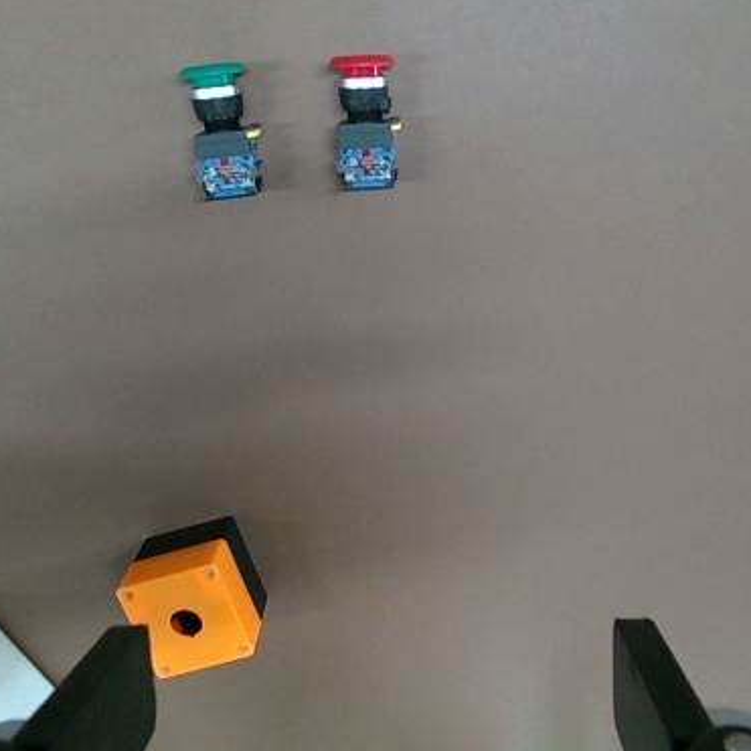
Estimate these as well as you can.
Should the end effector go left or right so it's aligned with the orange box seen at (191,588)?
Left.
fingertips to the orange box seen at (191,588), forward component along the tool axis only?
Approximately 13.8 in.
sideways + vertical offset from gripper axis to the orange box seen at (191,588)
5.9 in left; 5.6 in down.
